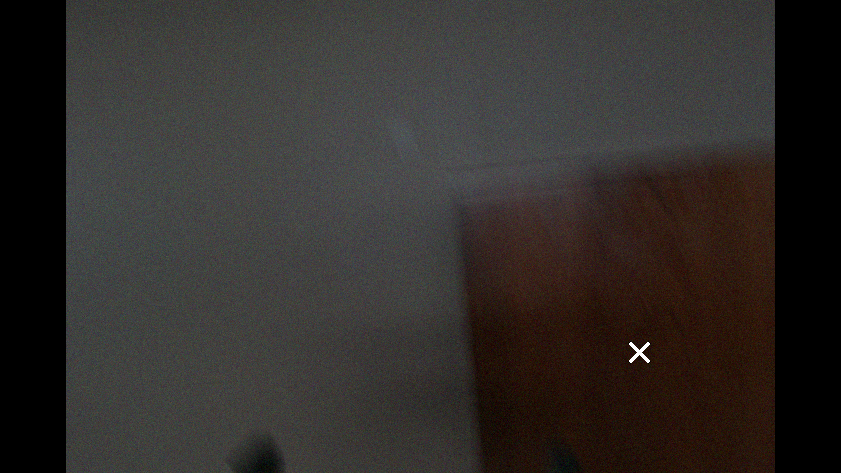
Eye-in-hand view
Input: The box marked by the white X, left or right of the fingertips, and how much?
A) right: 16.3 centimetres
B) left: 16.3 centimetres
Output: A
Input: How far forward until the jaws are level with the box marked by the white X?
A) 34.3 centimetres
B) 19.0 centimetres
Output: B
